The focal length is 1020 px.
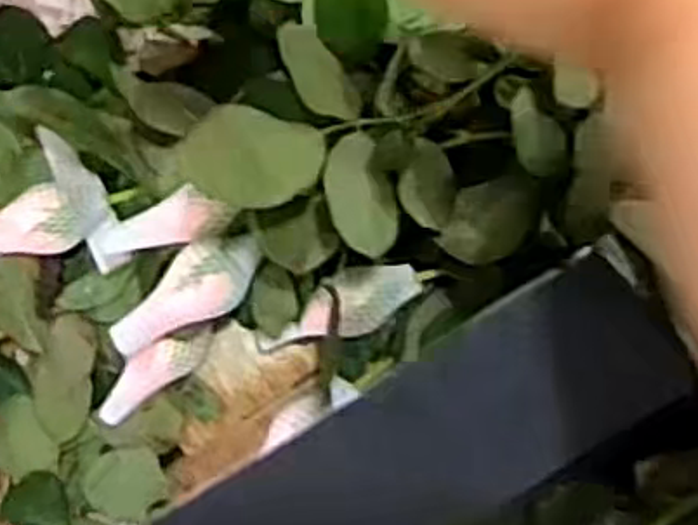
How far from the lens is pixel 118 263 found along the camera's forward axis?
54.8 centimetres

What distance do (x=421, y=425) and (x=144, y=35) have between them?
30.8cm

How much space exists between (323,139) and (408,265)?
0.093 m

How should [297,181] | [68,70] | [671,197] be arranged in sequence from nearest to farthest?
1. [671,197]
2. [297,181]
3. [68,70]

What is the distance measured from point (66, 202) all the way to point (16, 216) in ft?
0.092

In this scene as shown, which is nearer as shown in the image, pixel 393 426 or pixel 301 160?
pixel 393 426

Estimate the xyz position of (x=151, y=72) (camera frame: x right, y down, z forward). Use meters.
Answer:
(-0.107, -0.103, 0.551)

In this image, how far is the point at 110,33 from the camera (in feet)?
1.842

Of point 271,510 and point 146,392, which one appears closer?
point 271,510

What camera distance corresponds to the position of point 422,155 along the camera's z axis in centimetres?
44.0

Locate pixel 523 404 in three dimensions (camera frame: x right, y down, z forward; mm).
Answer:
(61, 50, 357)

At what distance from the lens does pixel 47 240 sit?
0.523 meters

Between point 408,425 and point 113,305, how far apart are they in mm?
234

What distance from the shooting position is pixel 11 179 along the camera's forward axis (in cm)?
55.1

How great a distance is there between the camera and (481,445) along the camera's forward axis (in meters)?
0.357

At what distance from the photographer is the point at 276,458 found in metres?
0.359

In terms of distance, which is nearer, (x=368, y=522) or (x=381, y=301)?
(x=368, y=522)

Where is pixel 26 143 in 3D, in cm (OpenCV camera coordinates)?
(-17.6, -6.5, 55.6)

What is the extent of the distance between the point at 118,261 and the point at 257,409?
11.0 centimetres

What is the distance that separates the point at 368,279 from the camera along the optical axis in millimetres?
492

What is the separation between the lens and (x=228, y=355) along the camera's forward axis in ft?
1.735

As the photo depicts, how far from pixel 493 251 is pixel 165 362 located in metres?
0.172

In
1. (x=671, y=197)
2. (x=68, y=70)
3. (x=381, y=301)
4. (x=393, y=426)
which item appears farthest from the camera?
(x=68, y=70)
